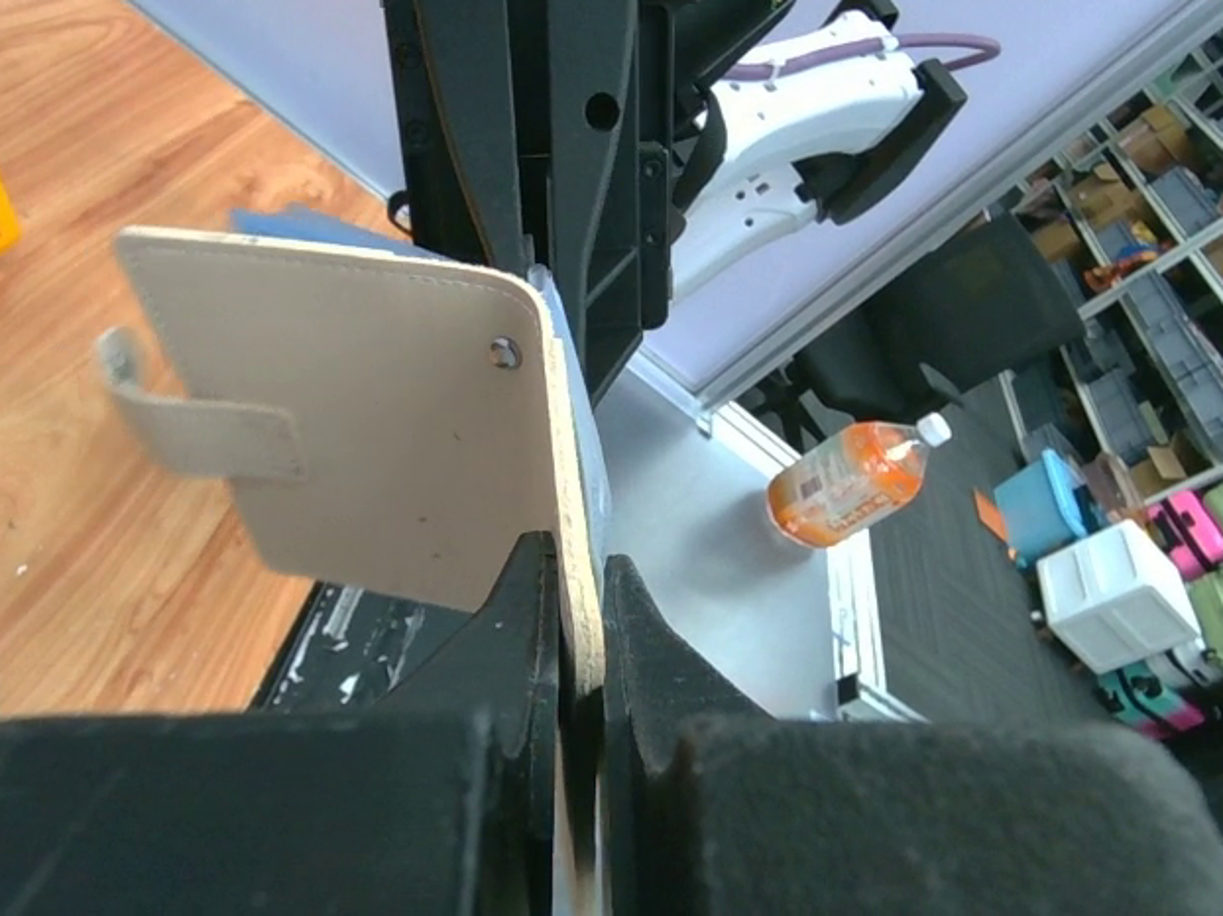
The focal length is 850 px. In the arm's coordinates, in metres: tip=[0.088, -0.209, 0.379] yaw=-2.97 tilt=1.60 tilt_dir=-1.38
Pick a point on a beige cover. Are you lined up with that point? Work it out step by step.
Beige cover: at (370, 360)
Spot straight below the gripper: below the picture
Gap right in the picture ≈ -0.042 m
Gap up in the picture ≈ 0.037 m
Picture right, in the arm's axes = (cos(yaw), sin(yaw)) = (cos(-2.97), sin(-2.97)) = (-0.985, -0.171)
Picture up, in the arm's axes = (-sin(yaw), cos(yaw)) = (0.171, -0.985)
Move = gap right × picture right + gap up × picture up = -0.042 × (-0.985, -0.171) + 0.037 × (0.171, -0.985) = (0.048, -0.029) m
Goal = tip + move = (0.088, -0.209) + (0.048, -0.029) = (0.136, -0.238) m
Distance to move = √(0.048² + (-0.029)²) = 0.056 m
Lined up (within 0.02 m)? 0.056 ≥ 0.02, so no
